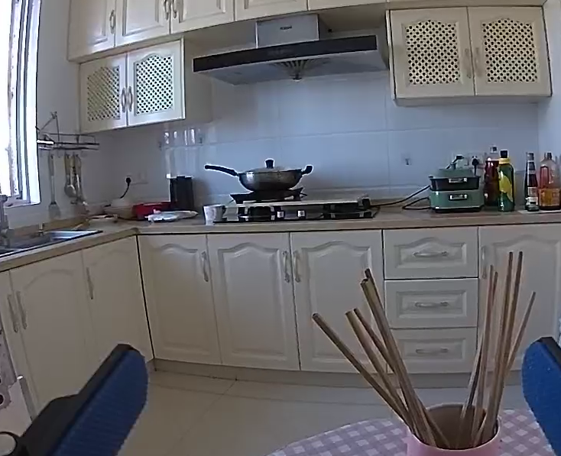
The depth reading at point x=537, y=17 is 6.0ft.
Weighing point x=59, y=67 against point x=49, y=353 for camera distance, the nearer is point x=49, y=353.
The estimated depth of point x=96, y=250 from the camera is 6.6ft.
